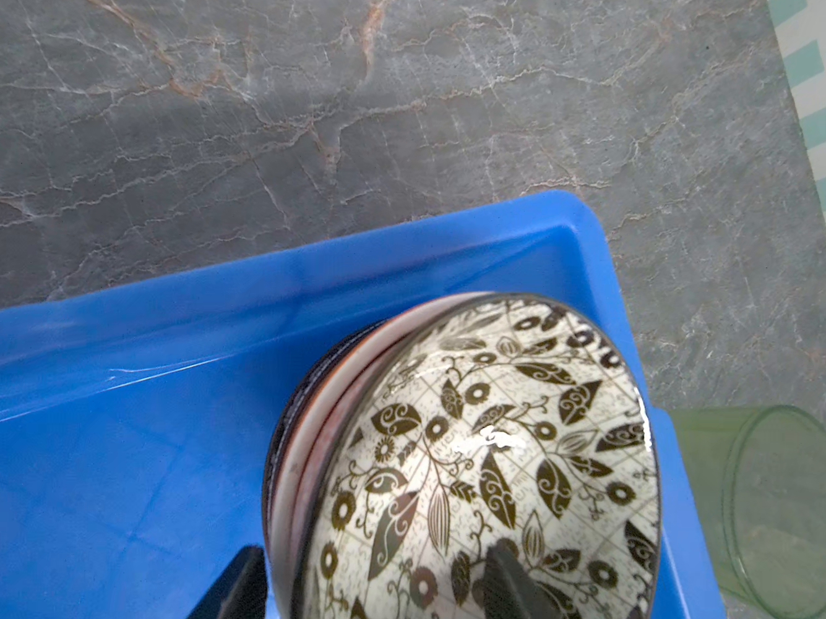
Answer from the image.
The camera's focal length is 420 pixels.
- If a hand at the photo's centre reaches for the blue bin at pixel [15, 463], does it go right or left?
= left
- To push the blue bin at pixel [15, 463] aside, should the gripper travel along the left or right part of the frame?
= left
